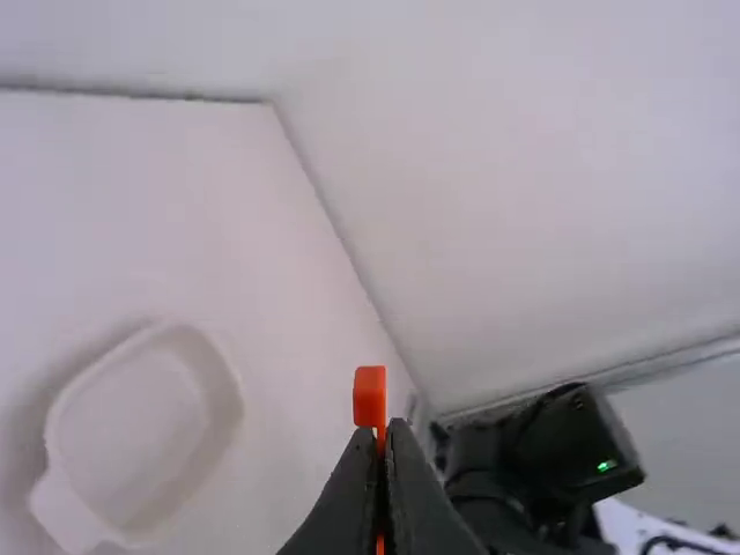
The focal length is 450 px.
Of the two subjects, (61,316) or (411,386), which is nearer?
(61,316)

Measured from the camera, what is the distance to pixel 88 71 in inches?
18.75

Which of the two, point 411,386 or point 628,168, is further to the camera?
point 411,386

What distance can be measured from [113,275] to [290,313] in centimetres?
28.9

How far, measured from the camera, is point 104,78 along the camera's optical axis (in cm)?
50.3

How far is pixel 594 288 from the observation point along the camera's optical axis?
0.877 metres

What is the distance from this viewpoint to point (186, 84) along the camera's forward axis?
2.071ft

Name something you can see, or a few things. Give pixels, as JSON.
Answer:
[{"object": "shallow clear dish", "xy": [139, 428]}]

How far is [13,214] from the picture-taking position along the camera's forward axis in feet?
1.217

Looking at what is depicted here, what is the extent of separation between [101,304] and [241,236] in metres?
0.259

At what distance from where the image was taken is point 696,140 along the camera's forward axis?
755 millimetres

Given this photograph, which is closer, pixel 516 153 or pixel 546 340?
pixel 516 153

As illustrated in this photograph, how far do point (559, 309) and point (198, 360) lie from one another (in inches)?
27.75

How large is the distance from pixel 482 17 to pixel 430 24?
0.295 feet

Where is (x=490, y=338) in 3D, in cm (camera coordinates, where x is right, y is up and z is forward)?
(23.7, -12.0, 96.5)

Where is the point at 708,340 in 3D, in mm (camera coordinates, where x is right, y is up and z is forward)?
(626, -112, 852)

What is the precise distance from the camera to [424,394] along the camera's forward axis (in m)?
1.029

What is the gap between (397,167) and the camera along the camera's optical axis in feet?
2.939
